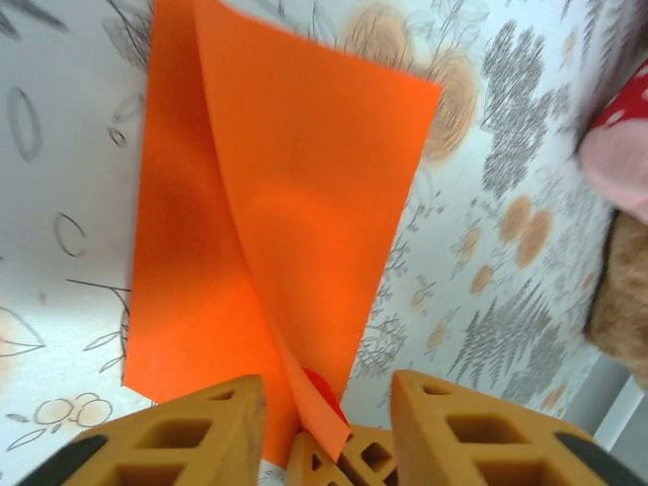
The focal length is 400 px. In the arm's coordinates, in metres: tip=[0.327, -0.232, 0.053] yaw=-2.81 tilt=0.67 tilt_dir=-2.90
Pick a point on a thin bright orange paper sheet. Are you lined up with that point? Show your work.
Thin bright orange paper sheet: at (264, 237)
Going straight down, the gripper lands at: (238, 302)
Offset right in the picture ≈ 0.011 m
Offset up in the picture ≈ 0.019 m
Picture right, in the arm's axes = (cos(yaw), sin(yaw)) = (cos(-2.81), sin(-2.81)) = (-0.946, -0.326)
Picture up, in the arm's axes = (-sin(yaw), cos(yaw)) = (0.326, -0.946)
Move = offset right * picture right + offset up * picture up = 0.011 * (-0.946, -0.326) + 0.019 * (0.326, -0.946) = (-0.004, -0.022) m
New position = tip + move = (0.327, -0.232) + (-0.004, -0.022) = (0.323, -0.254) m
Length of the move = sqrt((-0.004)^2 + (-0.022)^2) = 0.022 m
Lined up (within 0.02 m)? 0.022 >= 0.02, so no
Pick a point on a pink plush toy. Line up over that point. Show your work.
Pink plush toy: at (615, 146)
Going straight down, the gripper lands at: (238, 302)
Offset right in the picture ≈ 0.205 m
Offset up in the picture ≈ 0.017 m
Picture right, in the arm's axes = (cos(yaw), sin(yaw)) = (cos(-2.81), sin(-2.81)) = (-0.946, -0.326)
Picture up, in the arm's axes = (-sin(yaw), cos(yaw)) = (0.326, -0.946)
Move = offset right * picture right + offset up * picture up = 0.205 * (-0.946, -0.326) + 0.017 * (0.326, -0.946) = (-0.188, -0.083) m
New position = tip + move = (0.327, -0.232) + (-0.188, -0.083) = (0.139, -0.315) m
Length of the move = sqrt((-0.188)^2 + (-0.083)^2) = 0.206 m
Lined up already (within 0.02 m)? 0.206 >= 0.02, so no
